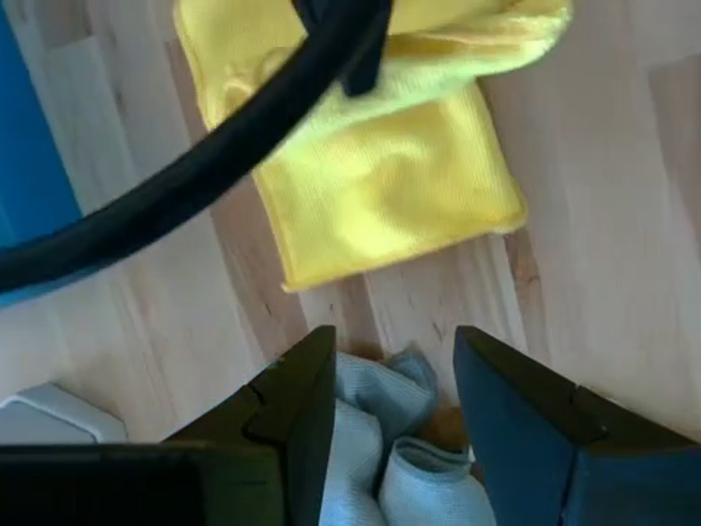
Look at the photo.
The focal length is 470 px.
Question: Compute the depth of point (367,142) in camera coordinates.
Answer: 0.27 metres

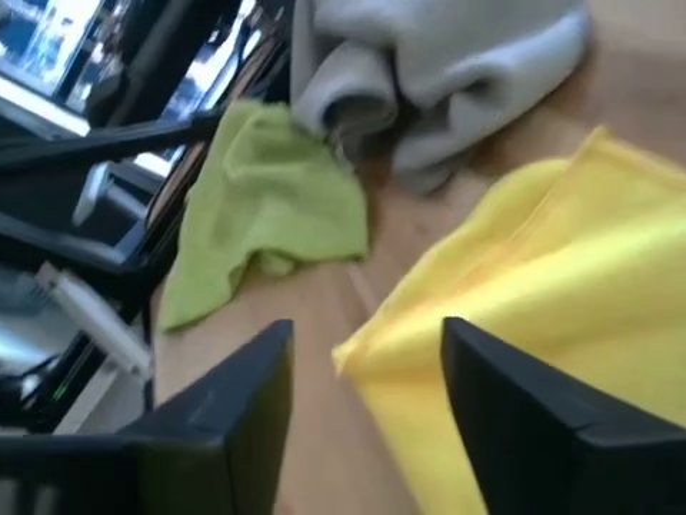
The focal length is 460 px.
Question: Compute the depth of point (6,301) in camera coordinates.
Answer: 1.63 metres

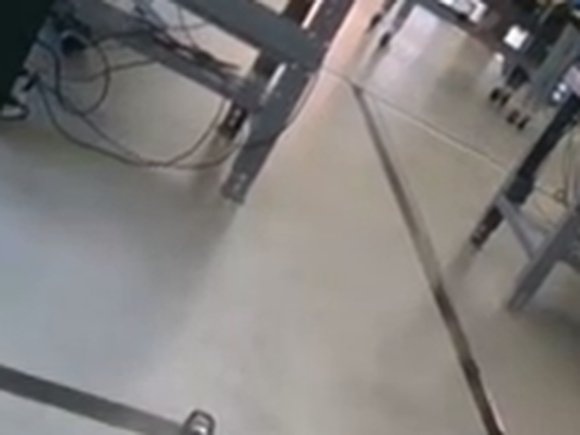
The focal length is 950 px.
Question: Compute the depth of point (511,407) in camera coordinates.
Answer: 2.75 metres

